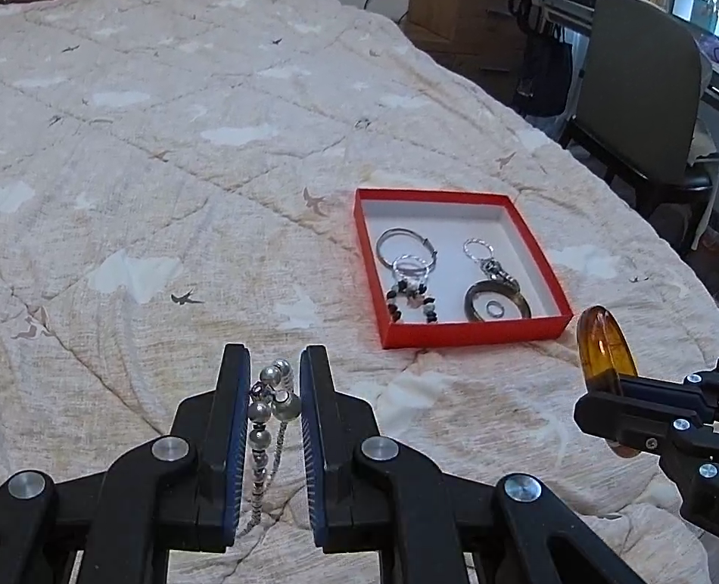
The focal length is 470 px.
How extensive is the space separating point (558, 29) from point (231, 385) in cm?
206.4

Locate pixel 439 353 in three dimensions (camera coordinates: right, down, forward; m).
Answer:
(0.075, 0.058, 0.431)

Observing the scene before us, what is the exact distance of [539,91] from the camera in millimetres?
1738

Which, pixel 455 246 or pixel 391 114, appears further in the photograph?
pixel 391 114

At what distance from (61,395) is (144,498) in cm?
33.8

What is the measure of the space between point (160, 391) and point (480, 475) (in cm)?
26.5

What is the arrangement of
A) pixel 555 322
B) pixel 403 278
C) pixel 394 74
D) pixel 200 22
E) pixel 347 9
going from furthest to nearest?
pixel 347 9, pixel 200 22, pixel 394 74, pixel 403 278, pixel 555 322

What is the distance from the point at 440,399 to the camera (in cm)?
38.2

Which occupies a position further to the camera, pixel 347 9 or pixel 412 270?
pixel 347 9

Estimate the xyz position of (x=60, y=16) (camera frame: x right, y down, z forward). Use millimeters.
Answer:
(-880, -831, 1010)

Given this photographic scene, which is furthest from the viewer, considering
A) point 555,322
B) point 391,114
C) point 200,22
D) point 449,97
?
point 200,22

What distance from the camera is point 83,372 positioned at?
1.117ft

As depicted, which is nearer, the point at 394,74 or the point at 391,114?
the point at 391,114

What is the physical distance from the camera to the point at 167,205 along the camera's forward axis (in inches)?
20.19

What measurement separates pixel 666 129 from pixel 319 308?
1.084 meters

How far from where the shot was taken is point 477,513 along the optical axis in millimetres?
76

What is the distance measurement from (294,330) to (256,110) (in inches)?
19.13

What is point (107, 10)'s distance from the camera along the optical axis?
1043mm

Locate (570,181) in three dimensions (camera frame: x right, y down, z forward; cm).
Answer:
(35.6, -17.1, 70.5)

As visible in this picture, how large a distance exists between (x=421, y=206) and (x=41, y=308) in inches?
17.55

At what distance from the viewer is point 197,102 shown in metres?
0.741

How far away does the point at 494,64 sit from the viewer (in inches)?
72.97

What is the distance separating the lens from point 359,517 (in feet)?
0.240
